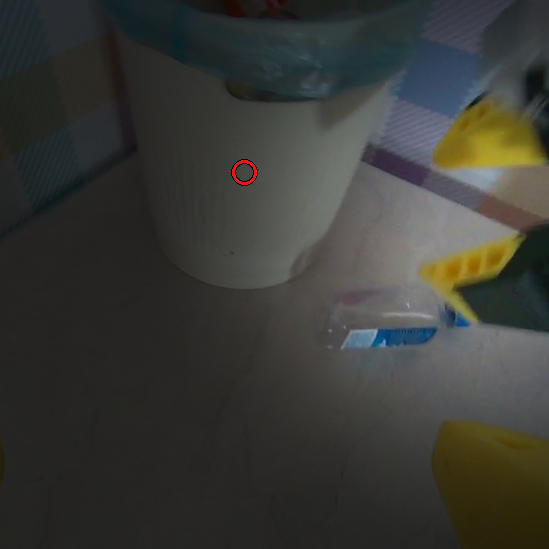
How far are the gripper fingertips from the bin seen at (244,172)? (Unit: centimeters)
30.7 centimetres

